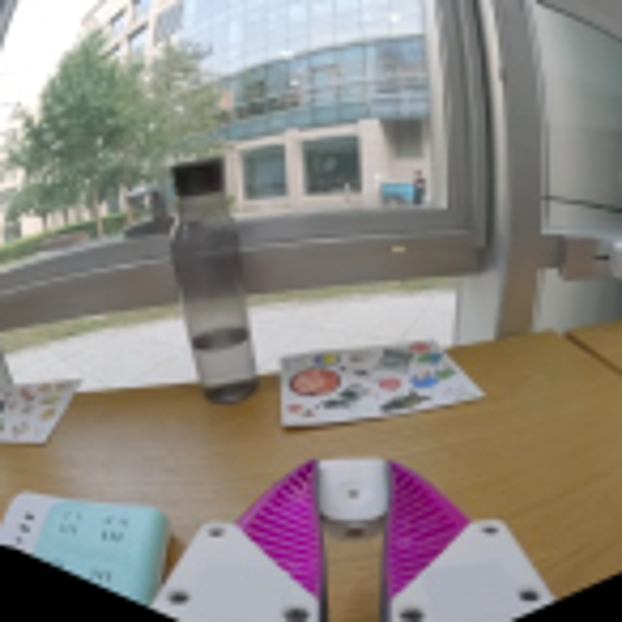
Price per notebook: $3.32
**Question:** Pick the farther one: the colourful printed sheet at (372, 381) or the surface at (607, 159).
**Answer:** the surface at (607, 159)

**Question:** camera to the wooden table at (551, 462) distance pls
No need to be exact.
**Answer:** approximately 25 centimetres

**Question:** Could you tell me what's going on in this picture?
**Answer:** A gripper with magenta fingers is over a wooden table by a window, with a clear bottle, sticker-like printed sheets and a teal and white object on it, and a tree and buildings outside.

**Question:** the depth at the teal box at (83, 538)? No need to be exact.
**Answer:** approximately 18 centimetres

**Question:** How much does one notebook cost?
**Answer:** $3.32

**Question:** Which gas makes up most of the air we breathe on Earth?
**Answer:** Nitrogen

